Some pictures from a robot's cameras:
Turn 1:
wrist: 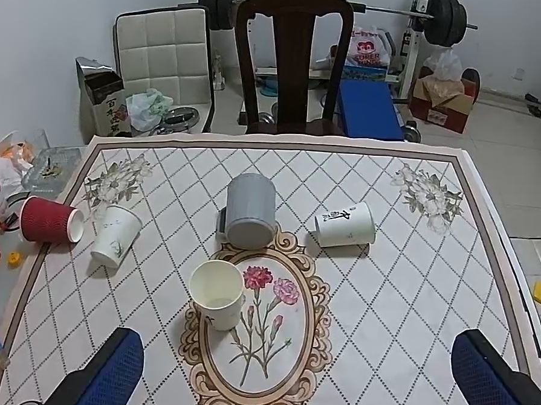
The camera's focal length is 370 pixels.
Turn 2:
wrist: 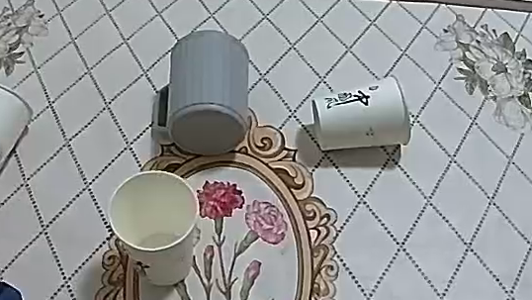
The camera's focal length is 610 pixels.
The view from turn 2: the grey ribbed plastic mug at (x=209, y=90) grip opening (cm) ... 8.3
